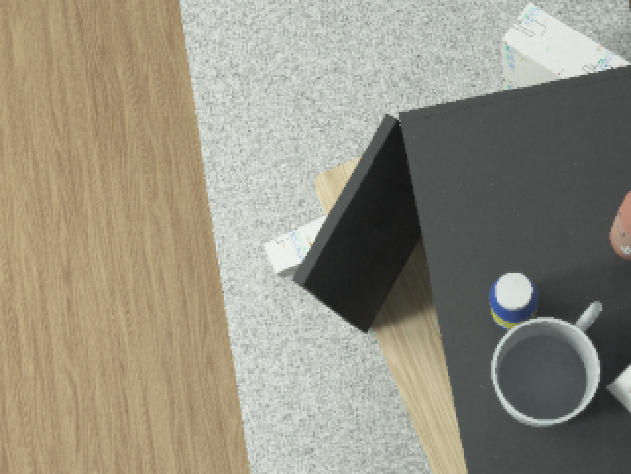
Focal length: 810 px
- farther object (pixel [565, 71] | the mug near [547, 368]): Pixel [565, 71].
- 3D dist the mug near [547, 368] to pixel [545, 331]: 4.2 cm.
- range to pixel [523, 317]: 68.9 cm.
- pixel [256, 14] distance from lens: 131.3 cm.
